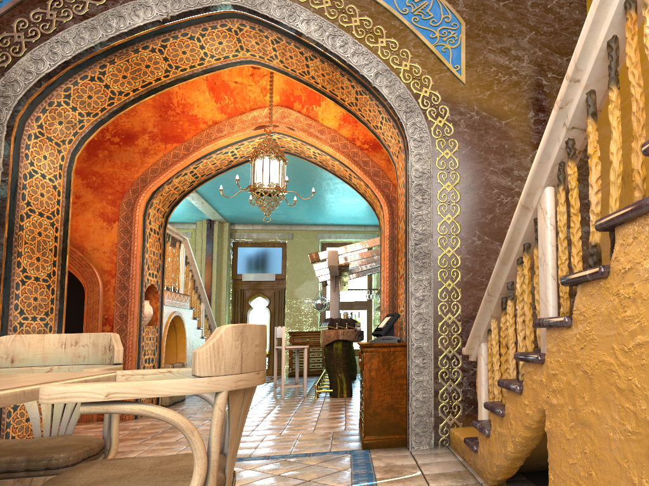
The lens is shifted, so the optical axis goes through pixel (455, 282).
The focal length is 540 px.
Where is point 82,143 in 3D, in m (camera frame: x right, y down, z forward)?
(-4.14, -1.53, 5.96)

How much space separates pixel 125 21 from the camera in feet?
16.6

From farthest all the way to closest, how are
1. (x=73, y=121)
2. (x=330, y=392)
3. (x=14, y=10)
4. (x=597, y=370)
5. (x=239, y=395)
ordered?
1. (x=330, y=392)
2. (x=73, y=121)
3. (x=14, y=10)
4. (x=597, y=370)
5. (x=239, y=395)

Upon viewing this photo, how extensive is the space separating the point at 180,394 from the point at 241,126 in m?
7.65

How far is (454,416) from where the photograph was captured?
5.42 meters

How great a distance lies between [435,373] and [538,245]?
2659 millimetres

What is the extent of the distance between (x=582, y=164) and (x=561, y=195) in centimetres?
333

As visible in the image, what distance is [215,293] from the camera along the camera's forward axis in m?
14.9

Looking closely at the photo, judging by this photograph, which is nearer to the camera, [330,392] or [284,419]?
[284,419]

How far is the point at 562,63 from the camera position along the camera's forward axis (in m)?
6.03

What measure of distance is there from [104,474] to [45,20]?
5145 mm

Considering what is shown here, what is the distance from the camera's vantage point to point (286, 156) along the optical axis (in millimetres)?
9943

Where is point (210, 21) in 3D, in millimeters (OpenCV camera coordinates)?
(-2516, -2628, 5453)

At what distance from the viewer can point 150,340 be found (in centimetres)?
839

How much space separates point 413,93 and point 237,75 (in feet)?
12.6

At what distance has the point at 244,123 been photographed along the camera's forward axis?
8.29 m

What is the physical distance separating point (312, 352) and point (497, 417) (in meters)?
12.4

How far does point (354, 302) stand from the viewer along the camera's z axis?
16.3m

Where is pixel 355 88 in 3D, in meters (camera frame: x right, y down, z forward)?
(-1.12, -2.10, 5.86)

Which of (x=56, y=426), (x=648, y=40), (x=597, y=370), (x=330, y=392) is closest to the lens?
(x=648, y=40)

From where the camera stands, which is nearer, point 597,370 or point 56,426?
point 597,370

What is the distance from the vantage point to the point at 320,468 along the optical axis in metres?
4.59

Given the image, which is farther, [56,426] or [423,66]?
[423,66]
